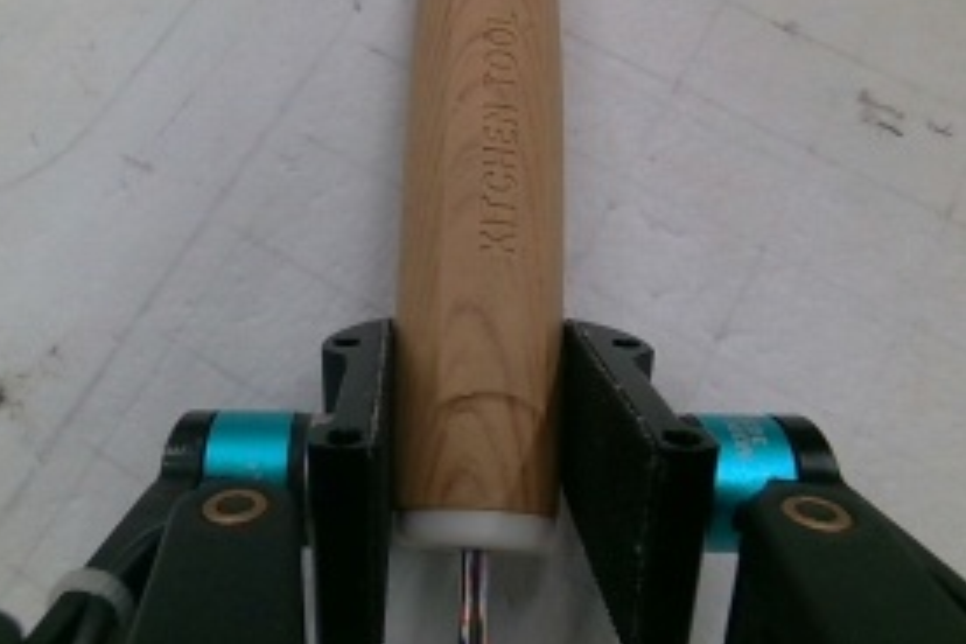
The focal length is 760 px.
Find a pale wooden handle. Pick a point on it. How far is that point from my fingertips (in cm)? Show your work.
Where the fingertips would meet: pixel (471, 400), depth ~ 11.4 cm
Pale wooden handle: pixel (481, 218), depth ~ 9.0 cm
Ahead = object depth - fingertip depth = 9.0 - 11.4 = -2.4 cm
Right of the fingertips ~ -0.1 cm
Down from the fingertips ~ -2.3 cm
Straight-line distance = sqrt(ahead**2 + right**2 + down**2) = sqrt((-2.4)**2 + (-0.1)**2 + (-2.3)**2) = 3.3 cm
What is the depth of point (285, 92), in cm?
12.8
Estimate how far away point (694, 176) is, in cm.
12.4
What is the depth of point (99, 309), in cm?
11.9
